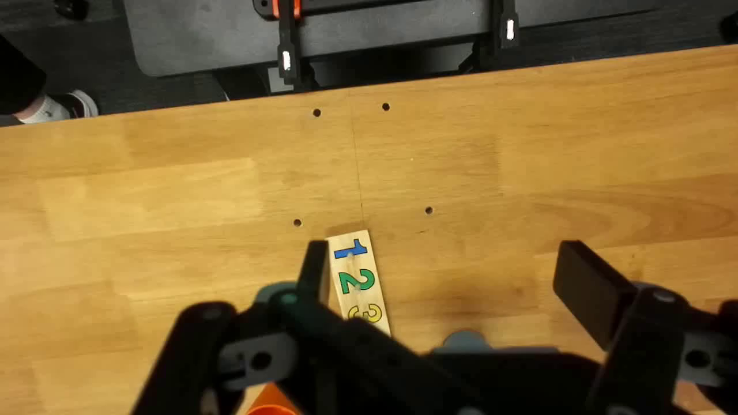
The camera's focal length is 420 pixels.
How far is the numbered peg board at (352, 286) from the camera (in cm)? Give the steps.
Actual size ≈ 5.5 cm
Opposite edges: (335, 291), (379, 281)
Size in pixels = √((379 - 335)² + (291 - 281)²) = 45 px
Depth = focal length · actual size / size in pixels = 420 · 5.5 / 45 = 51.3 cm
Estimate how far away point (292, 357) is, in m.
0.11
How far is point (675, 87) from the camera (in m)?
0.47
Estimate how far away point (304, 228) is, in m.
0.51
